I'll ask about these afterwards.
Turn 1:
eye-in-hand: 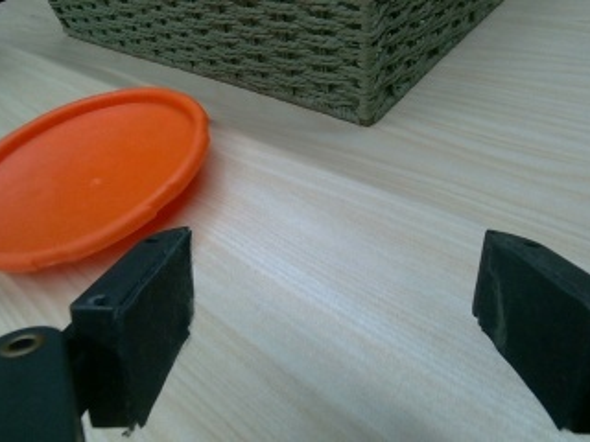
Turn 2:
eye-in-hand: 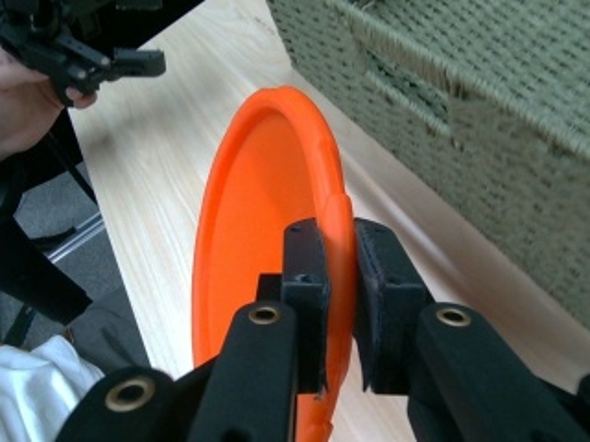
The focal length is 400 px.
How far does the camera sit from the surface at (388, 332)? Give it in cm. Measured from the camera, the surface at (388, 332) is 7.7 centimeters away.
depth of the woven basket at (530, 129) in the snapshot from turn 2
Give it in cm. The distance from the camera to the woven basket at (530, 129) in the snapshot from turn 2 is 16.7 centimeters.
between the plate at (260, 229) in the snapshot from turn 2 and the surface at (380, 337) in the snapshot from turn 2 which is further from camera Of the plate at (260, 229) in the snapshot from turn 2 and the surface at (380, 337) in the snapshot from turn 2, the camera is farther from the plate at (260, 229) in the snapshot from turn 2.
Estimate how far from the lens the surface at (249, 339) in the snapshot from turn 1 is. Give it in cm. Along the camera's viewing axis, the surface at (249, 339) in the snapshot from turn 1 is 16.1 centimeters out.
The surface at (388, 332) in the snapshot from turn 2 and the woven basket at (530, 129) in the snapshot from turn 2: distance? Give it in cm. The distance of the surface at (388, 332) in the snapshot from turn 2 from the woven basket at (530, 129) in the snapshot from turn 2 is about 13.5 centimeters.
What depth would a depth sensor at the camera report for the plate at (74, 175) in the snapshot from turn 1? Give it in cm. The camera sees the plate at (74, 175) in the snapshot from turn 1 at a depth of 24.3 centimeters.
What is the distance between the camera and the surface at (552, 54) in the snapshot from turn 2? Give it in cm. Seen from the camera, the surface at (552, 54) in the snapshot from turn 2 lies at a depth of 31.3 centimeters.
